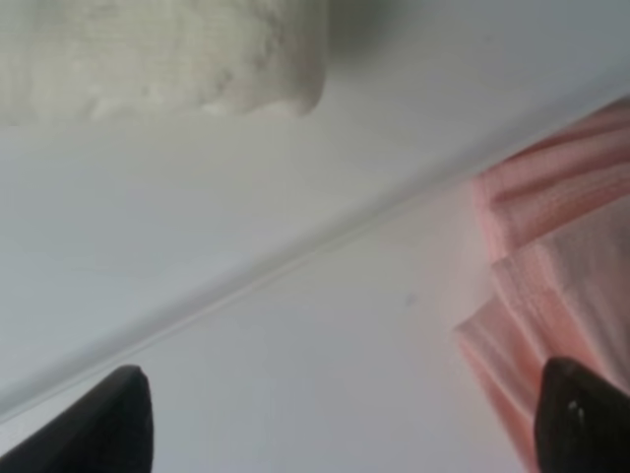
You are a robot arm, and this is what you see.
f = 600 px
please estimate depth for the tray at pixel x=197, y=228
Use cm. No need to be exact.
20
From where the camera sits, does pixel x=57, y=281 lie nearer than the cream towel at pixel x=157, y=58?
No
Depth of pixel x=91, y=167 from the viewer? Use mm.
194
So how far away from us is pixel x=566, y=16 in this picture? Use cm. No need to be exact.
19
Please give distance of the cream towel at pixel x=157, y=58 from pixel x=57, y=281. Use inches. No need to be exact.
5
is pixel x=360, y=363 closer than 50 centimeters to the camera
Yes
